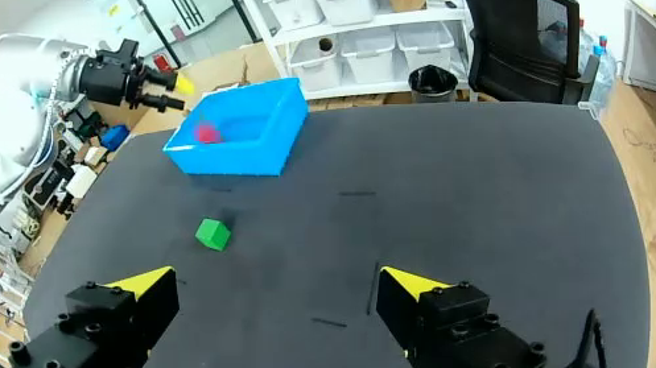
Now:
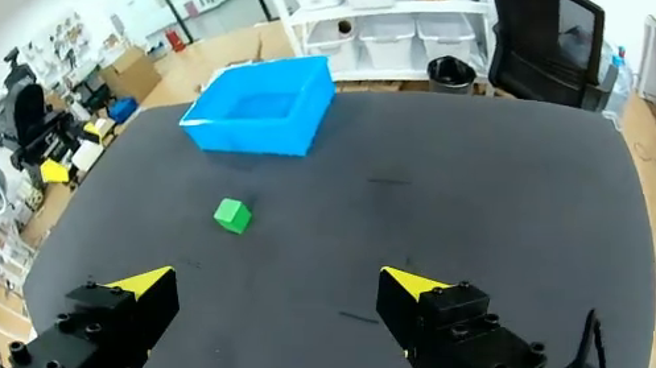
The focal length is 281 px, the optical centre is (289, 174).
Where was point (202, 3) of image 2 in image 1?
[188, 26]
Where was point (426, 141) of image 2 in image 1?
[396, 152]
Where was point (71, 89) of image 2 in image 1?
[63, 117]
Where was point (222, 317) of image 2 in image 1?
[207, 329]
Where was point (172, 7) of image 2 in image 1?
[159, 32]
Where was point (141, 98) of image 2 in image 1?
[132, 125]
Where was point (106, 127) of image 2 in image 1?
[98, 155]
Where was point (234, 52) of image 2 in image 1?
[220, 75]
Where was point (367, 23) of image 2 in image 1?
[348, 38]
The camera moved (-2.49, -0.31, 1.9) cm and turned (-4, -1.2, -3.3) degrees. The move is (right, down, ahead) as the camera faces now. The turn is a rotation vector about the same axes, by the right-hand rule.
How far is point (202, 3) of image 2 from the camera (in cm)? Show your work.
Match in image 1: (188, 26)
Lens distortion: too large to triangulate
Depth by eye ≈ 325.3 cm
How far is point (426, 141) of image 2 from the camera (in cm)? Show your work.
Match in image 1: (396, 152)
Lens distortion: too large to triangulate
Depth by eye ≈ 32.9 cm
